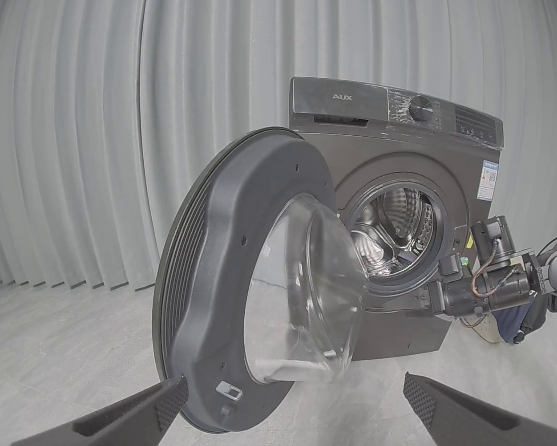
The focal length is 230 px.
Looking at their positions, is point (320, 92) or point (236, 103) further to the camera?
point (236, 103)

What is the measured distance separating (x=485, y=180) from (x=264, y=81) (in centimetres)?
89.2

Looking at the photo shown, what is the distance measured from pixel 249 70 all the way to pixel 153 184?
66.1 centimetres

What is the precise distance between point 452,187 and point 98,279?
1.742 meters

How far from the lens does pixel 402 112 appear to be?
0.471m

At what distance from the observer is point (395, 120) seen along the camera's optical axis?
0.474 meters

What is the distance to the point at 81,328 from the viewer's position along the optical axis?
0.837 m

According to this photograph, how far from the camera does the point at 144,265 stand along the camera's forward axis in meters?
1.158

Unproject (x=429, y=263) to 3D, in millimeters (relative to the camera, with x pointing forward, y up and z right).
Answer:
(598, -107, 447)

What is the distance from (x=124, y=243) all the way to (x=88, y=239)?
0.913ft

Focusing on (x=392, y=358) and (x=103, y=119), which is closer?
(x=392, y=358)

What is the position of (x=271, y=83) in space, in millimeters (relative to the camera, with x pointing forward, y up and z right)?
(922, 593, -35)

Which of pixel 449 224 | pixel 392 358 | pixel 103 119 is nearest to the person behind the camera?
pixel 449 224

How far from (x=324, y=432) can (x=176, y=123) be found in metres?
1.266

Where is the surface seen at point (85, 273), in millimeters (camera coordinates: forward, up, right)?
(1127, -250, -1157)

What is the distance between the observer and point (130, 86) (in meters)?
0.882

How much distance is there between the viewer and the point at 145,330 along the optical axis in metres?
0.866

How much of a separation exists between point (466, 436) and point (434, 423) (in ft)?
0.060

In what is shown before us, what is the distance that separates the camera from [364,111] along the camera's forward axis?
1.556 feet

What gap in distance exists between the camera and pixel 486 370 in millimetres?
561

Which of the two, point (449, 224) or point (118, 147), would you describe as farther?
point (118, 147)

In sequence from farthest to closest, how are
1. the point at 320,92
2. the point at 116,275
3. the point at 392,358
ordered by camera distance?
the point at 116,275 → the point at 392,358 → the point at 320,92

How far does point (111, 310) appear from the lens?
98.9 centimetres
